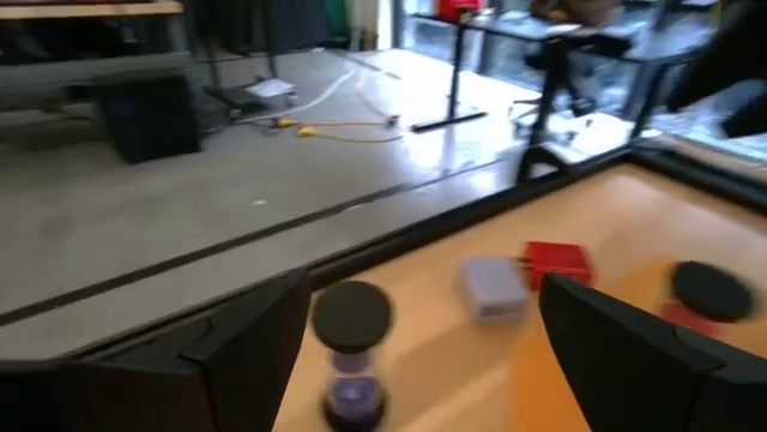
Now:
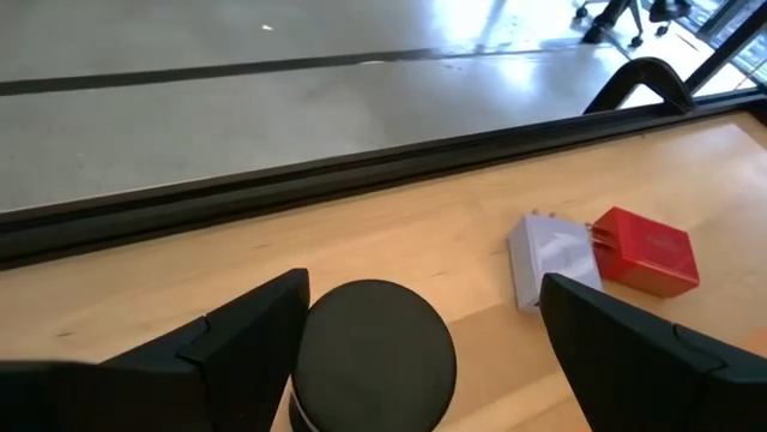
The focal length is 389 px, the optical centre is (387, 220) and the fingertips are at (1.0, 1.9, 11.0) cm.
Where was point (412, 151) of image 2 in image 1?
[377, 242]
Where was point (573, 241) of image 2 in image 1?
[501, 270]
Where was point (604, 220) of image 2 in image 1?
[525, 251]
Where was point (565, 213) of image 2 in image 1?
[495, 254]
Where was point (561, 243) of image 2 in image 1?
[491, 273]
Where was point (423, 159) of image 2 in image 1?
[384, 244]
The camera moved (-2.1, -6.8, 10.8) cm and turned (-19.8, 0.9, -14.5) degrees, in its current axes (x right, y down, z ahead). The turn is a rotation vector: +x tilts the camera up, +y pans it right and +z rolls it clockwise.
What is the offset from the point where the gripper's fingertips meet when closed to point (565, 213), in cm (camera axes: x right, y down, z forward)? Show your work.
In image 1: (495, 254)
Lens distortion: small
With the camera's turn undone = (495, 254) rotated by (19.8, -0.9, 14.5) degrees = (495, 145)
Shift in x = 495 - 565 = -70 px
Pixels from centre = 495 - 387 = 108 px
Depth = (focal length · move right - pixels from centre · move ahead) / shift = (389 · (-2.1) - 108 · 10.8) / (-70) = (-816.9 - 1166.4) / (-70) = -1983.3 / (-70) = 28.3 cm
Right of the camera = (x - centre x) · depth / focal length = (565 - 387) · 28.3 / 389 = 12.9 cm
Down from the camera = (y - centre y) · depth / focal length = (213 - 220) · 28.3 / 389 = -0.5 cm
Offset = (right, down, depth) - fingertips = (12.9, -0.5, 28.3) - (1.0, 1.9, 11.0) = (11.9, -2.4, 17.3) cm
Between the fingers? no
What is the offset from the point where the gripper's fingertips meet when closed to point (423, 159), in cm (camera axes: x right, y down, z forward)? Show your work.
In image 1: (384, 244)
Lens distortion: small
With the camera's turn undone = (384, 244) rotated by (19.8, -0.9, 14.5) degrees = (389, 106)
Shift in y = 106 - 159 = -53 px
Pixels from centre = 106 - 220 = -114 px
Depth = (focal length · move down - pixels from centre · move ahead) / shift = (389 · (-6.8) - (-114) · 10.8) / (-53) = (-2645.2 - (-1231.2)) / (-53) = -1414 / (-53) = 26.7 cm
Right of the camera = (x - centre x) · depth / focal length = (423 - 387) · 26.7 / 389 = 2.5 cm
Down from the camera = (y - centre y) · depth / focal length = (159 - 220) · 26.7 / 389 = -4.2 cm
Offset = (right, down, depth) - fingertips = (2.5, -4.2, 26.7) - (1.0, 1.9, 11.0) = (1.5, -6.1, 15.7) cm
Between the fingers? no
